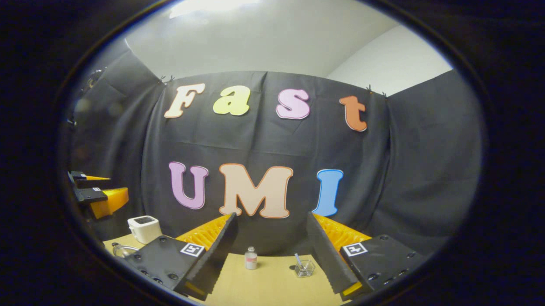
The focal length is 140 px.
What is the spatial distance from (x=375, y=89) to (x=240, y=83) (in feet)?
3.781

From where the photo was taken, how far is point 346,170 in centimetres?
71.3

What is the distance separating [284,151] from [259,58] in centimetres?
170.9

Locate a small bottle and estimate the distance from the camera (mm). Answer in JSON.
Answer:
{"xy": [250, 258], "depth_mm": 471}

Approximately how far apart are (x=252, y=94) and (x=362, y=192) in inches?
36.56

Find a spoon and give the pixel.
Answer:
(298, 259)

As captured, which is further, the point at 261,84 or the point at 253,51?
the point at 253,51

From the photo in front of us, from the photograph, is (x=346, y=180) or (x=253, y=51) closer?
(x=346, y=180)

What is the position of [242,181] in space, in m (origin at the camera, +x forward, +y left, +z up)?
(0.687, 0.154, -0.165)

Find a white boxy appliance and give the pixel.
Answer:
(144, 228)

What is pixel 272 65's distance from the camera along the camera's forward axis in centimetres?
169.9

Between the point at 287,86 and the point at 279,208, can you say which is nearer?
the point at 279,208

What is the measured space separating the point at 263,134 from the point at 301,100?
0.334 meters

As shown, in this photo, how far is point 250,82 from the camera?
0.788 metres

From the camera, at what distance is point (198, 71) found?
1.620 metres

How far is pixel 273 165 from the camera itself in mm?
709

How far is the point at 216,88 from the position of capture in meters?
0.759

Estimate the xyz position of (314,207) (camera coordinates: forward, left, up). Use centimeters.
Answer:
(67.7, -22.3, -33.2)

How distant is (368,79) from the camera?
982 millimetres

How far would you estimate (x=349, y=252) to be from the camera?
0.173ft
